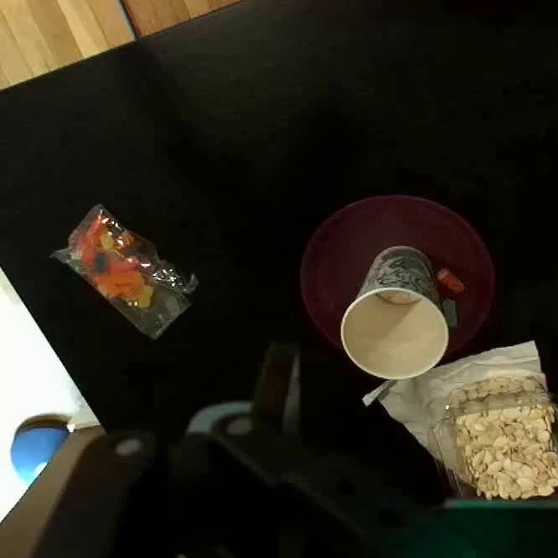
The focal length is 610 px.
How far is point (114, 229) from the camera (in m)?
0.611
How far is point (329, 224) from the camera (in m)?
0.578
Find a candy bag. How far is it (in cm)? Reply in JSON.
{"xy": [119, 267], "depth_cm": 62.6}
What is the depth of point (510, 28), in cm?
48.3
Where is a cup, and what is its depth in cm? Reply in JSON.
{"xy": [399, 318], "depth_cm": 59.1}
